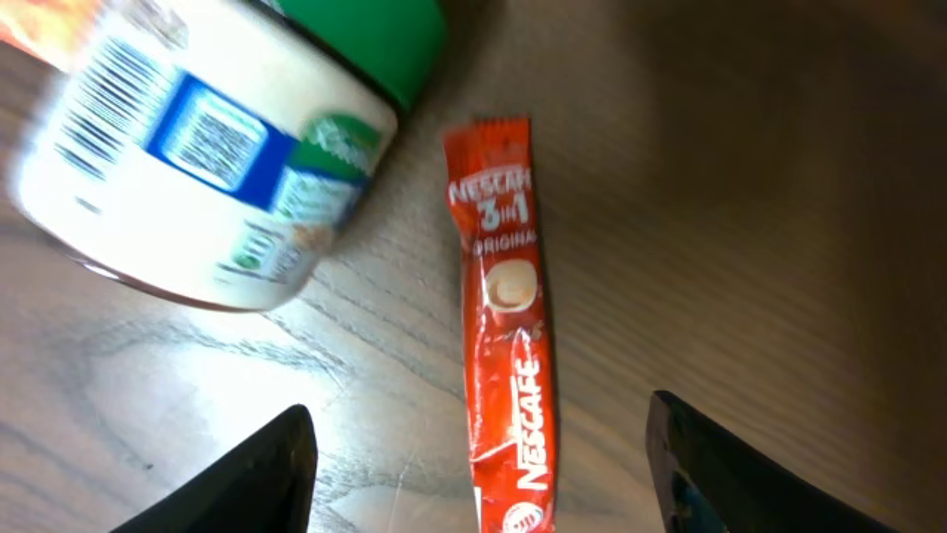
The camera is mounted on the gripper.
move needed by the fingertips to reach the narrow red stick packet at (491, 197), gripper frame
(Unit: meters) Count right and up and forward as positive.
[0.007, 0.029, 0.071]
Is the jar lid left or right of the gripper, and by how much? (Unit: meters) Count right as positive.
-0.017
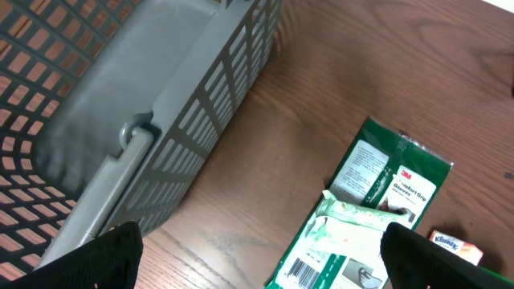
Is the green-and-white pack left or right of the gripper, and by how much? (Unit: meters) Positive means right.
0.188
